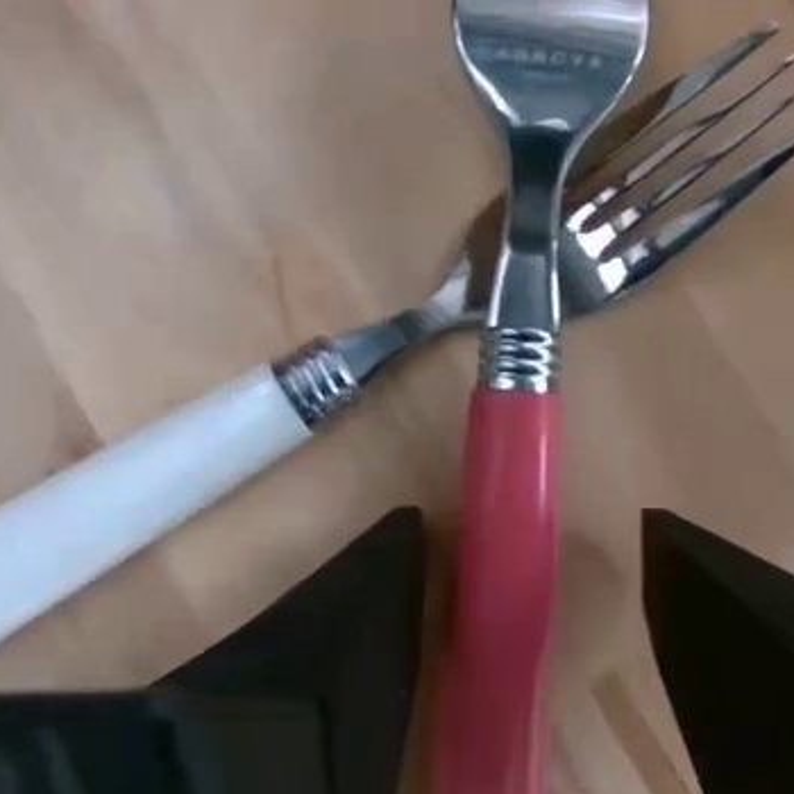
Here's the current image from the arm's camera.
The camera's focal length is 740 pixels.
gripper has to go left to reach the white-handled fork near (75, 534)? Yes
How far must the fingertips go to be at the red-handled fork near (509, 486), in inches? 0.7in
